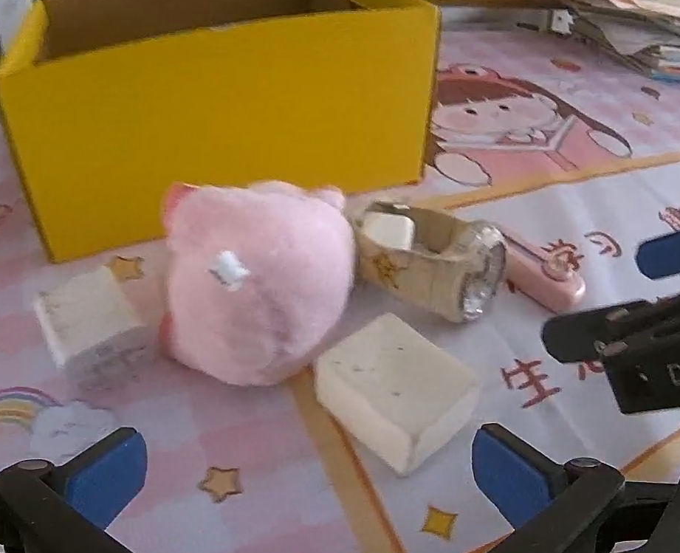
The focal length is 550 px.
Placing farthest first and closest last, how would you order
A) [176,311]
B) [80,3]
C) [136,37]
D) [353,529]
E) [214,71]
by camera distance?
[136,37] > [80,3] > [214,71] > [176,311] > [353,529]

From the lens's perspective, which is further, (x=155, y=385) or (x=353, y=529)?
(x=155, y=385)

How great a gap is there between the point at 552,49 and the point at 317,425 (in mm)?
586

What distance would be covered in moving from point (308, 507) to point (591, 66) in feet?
1.97

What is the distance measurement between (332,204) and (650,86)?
1.676 feet

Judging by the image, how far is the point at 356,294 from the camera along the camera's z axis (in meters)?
0.27

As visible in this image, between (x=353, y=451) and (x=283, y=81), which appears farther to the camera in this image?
(x=283, y=81)

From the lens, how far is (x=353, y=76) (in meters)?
0.28

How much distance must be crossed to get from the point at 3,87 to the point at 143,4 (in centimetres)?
22.2

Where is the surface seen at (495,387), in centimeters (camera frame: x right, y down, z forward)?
(6.9, 4.9, 23.4)

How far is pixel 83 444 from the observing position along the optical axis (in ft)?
0.67

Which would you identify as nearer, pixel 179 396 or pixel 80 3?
pixel 179 396

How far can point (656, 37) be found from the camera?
1.758 ft

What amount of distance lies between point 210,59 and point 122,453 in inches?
7.80

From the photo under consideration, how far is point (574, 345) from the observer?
166 mm

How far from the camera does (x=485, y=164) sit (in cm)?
37.8

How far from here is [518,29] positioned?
661mm

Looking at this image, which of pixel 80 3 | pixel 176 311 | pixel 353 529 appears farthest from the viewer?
pixel 80 3

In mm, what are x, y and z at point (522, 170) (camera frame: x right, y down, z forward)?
(130, -76, 374)

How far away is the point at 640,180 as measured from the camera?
0.38 meters

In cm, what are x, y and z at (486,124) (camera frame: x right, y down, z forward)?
(12.0, -12.4, 42.7)

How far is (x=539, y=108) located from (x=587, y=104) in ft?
0.21

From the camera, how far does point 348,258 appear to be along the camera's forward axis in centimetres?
22.7
